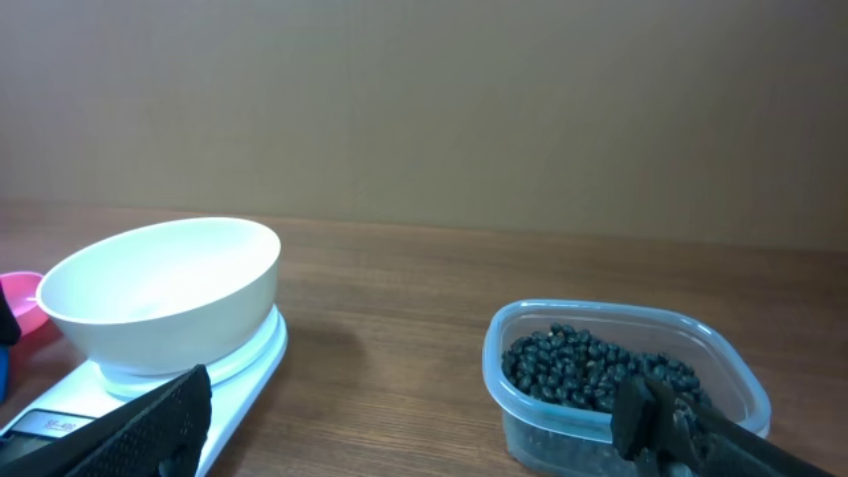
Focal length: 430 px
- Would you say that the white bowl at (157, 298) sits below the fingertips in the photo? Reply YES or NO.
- NO
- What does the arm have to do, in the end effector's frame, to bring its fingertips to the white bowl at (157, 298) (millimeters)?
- 240 millimeters left; 140 millimeters down; 255 millimeters forward
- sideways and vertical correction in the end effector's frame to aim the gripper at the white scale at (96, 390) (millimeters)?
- 242 millimeters left; 164 millimeters down
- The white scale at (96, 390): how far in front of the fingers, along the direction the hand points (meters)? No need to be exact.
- 0.17 meters
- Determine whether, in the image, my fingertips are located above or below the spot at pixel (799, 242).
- below
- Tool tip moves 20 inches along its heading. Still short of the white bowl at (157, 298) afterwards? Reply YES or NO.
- NO
